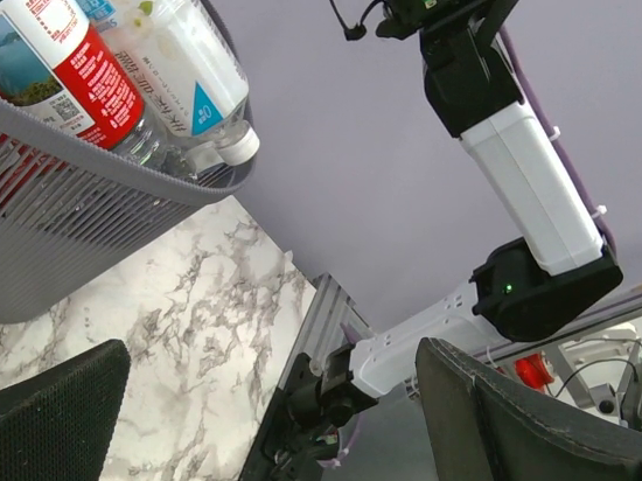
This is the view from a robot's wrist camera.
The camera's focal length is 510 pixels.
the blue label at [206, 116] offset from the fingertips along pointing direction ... 208 millimetres
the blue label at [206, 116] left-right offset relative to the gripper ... left 48 millimetres
